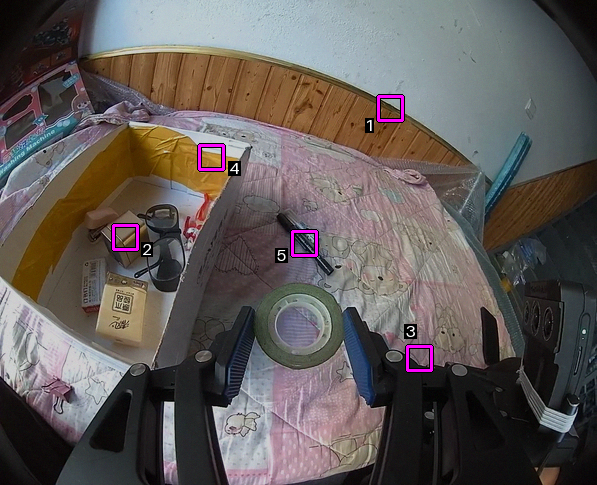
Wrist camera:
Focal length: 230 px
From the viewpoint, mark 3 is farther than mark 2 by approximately 9 cm.
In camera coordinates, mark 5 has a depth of 37 cm.
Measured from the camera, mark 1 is 61 cm away.
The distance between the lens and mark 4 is 31 cm.
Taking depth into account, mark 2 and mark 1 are 80 cm apart.
